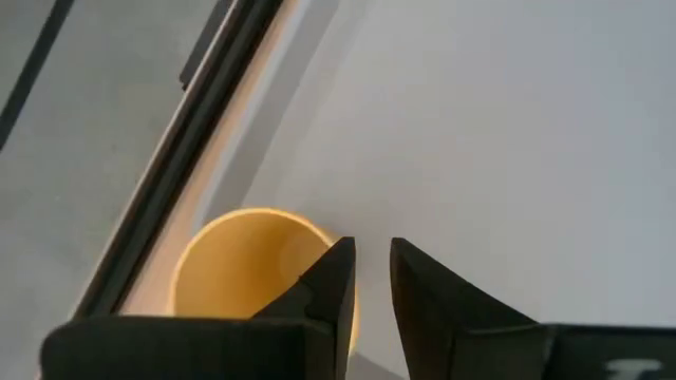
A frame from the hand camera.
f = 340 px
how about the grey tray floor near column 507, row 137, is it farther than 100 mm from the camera Yep.
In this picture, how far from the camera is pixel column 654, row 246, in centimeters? 21.5
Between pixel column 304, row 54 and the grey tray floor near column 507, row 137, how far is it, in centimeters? 15.1
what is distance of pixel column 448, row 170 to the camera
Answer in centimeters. 23.4
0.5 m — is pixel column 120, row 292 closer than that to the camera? Yep.
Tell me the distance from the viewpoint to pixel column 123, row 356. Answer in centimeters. 3.6
